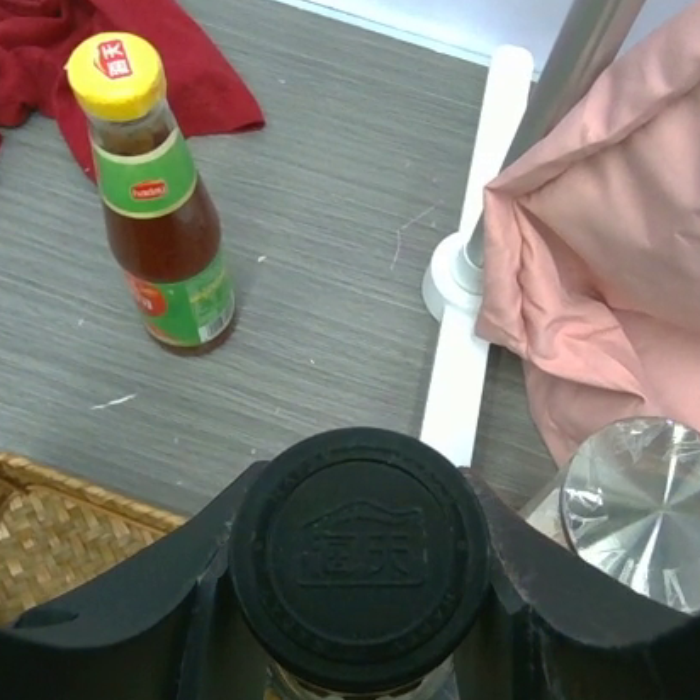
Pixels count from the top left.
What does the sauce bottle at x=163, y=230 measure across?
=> Around 1.6in.
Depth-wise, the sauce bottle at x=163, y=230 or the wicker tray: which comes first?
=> The sauce bottle.
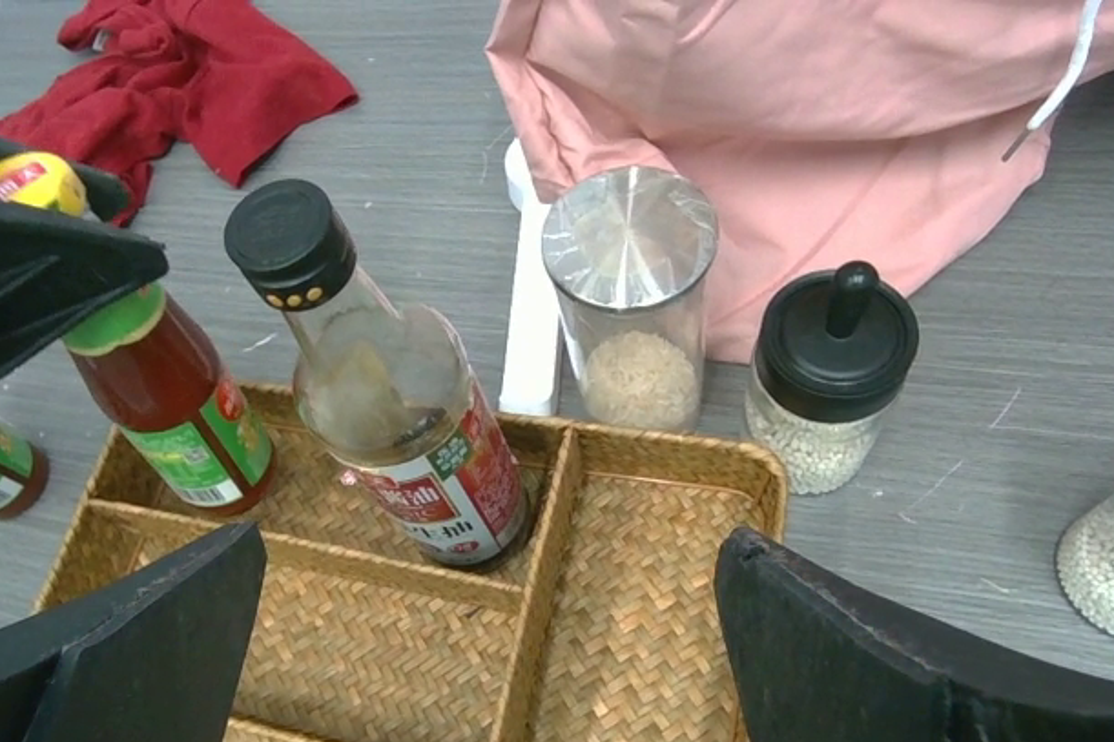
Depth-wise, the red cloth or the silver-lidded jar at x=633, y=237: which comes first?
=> The silver-lidded jar.
